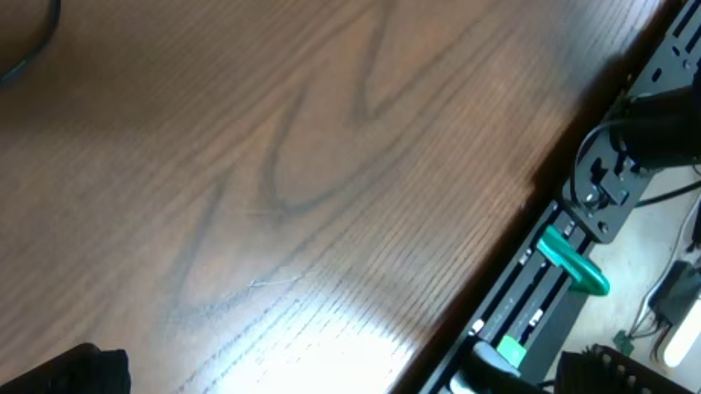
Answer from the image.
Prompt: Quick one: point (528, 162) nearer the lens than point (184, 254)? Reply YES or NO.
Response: NO.

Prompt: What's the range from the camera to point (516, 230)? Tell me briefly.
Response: 418 millimeters or so.

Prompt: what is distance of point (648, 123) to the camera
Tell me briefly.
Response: Looks like 397 millimeters.

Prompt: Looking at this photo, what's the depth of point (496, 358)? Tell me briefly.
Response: Estimated at 368 millimeters.

